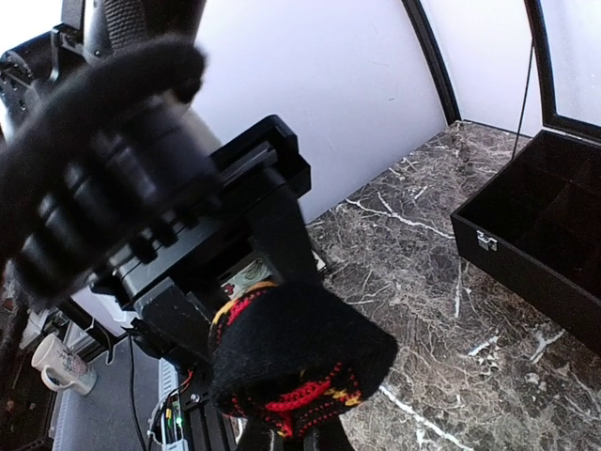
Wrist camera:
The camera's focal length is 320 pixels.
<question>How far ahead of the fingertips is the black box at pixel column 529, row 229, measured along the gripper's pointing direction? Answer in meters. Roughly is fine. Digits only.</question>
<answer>0.21</answer>
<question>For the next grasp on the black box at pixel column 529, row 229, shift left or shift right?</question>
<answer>right</answer>
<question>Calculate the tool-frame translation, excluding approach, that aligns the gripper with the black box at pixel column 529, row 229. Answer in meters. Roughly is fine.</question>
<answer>0.28 to the right, 0.05 down</answer>
